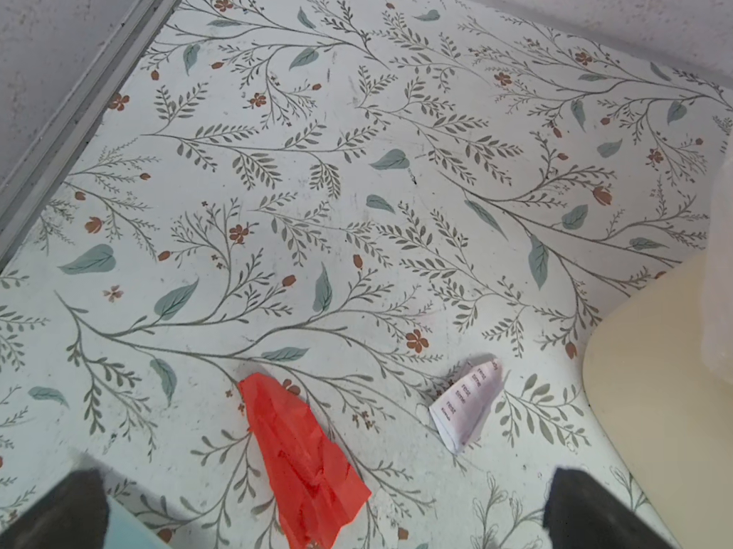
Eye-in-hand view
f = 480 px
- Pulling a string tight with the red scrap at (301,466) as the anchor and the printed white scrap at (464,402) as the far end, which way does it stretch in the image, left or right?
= right
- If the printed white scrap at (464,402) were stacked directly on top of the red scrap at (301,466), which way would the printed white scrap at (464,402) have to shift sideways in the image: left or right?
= left
